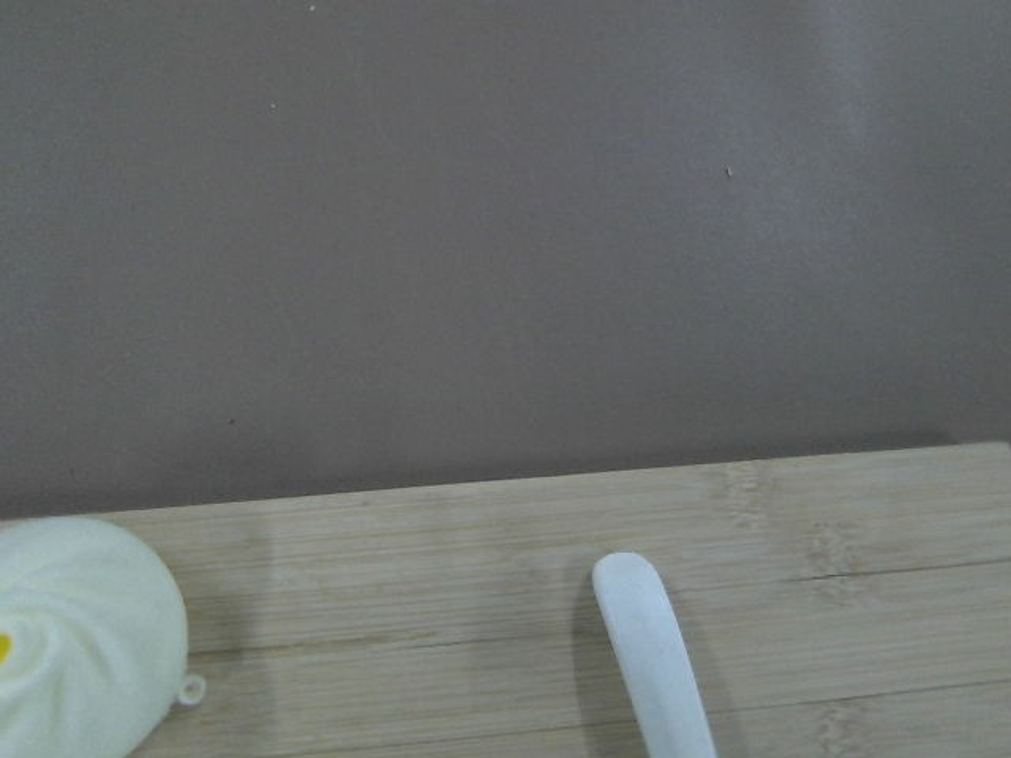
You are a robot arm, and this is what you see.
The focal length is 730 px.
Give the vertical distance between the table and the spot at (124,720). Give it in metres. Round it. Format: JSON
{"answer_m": 0.04}
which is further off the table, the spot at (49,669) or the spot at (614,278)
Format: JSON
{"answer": "spot at (49,669)"}
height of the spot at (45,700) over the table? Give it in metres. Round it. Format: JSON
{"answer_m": 0.05}
